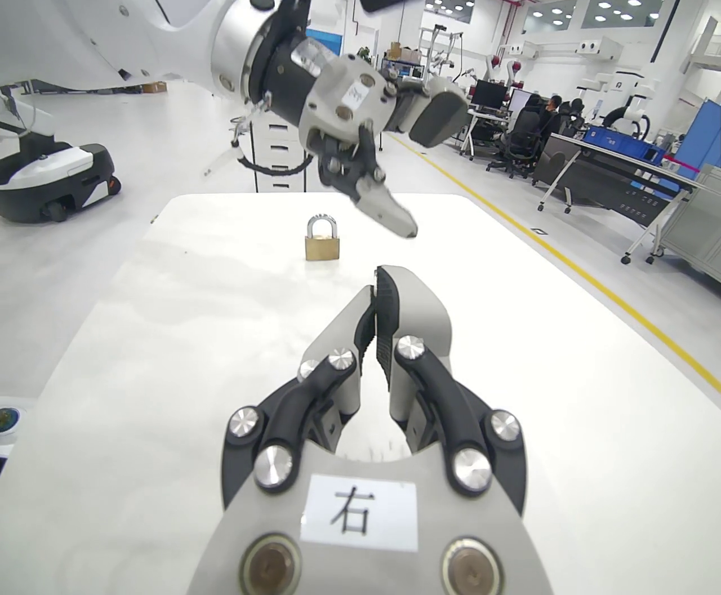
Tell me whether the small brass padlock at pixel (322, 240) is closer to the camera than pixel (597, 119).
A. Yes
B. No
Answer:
A.
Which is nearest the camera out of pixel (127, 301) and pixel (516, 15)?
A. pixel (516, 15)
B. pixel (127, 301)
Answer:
B.
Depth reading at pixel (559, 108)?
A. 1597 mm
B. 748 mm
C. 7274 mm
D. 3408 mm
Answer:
D.
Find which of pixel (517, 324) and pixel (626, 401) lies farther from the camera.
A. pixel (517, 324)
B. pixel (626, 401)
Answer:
A.
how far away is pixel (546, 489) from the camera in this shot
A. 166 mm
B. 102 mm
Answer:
A.
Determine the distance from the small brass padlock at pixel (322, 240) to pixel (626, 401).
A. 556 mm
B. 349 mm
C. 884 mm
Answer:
B.
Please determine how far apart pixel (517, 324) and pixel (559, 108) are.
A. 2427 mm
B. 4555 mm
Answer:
B.
